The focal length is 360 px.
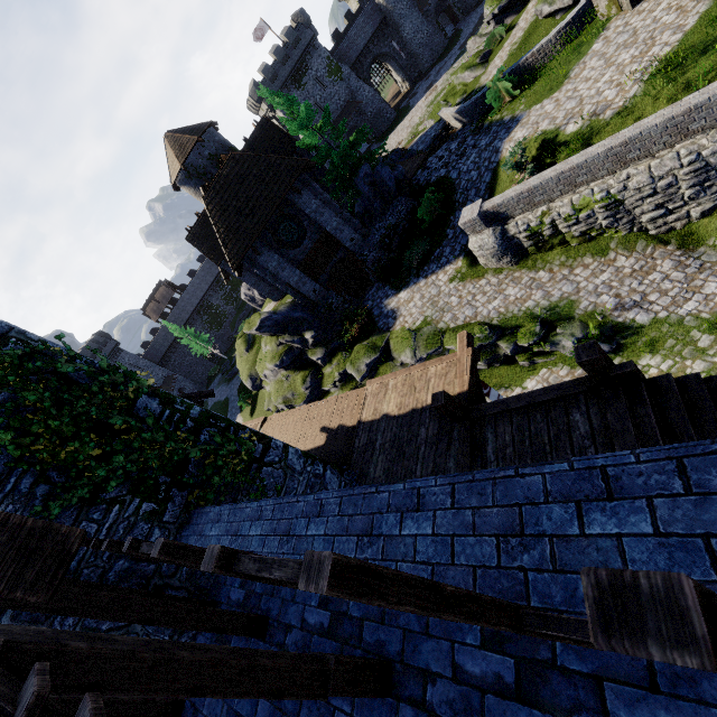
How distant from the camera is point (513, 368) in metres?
15.2

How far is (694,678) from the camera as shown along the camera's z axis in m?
2.23

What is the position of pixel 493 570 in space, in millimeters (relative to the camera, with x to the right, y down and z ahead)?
(920, 1447, 2443)

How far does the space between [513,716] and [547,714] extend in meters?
0.27

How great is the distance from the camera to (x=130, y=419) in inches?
282

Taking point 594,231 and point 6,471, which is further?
point 594,231

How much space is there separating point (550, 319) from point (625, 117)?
6.99 meters

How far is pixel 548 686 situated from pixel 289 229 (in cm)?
2127

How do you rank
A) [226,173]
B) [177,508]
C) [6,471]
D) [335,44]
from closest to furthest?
[6,471] → [177,508] → [226,173] → [335,44]

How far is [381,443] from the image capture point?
33.3 ft

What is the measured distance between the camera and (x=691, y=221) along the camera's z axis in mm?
11906

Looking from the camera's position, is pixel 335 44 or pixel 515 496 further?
pixel 335 44

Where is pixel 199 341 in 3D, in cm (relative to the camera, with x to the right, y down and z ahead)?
(-2410, -264, 5450)

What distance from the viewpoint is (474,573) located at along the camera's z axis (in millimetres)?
2531

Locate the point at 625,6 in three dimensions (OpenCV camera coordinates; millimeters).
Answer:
(10522, -13875, 14117)

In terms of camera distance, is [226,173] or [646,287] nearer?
[646,287]

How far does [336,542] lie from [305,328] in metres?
18.7

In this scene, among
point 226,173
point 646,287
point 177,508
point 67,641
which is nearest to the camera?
point 67,641

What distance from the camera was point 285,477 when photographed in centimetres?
902

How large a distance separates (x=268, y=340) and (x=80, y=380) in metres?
17.6

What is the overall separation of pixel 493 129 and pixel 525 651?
21044 millimetres

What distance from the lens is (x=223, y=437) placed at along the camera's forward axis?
27.1ft

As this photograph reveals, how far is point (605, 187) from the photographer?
40.3 feet
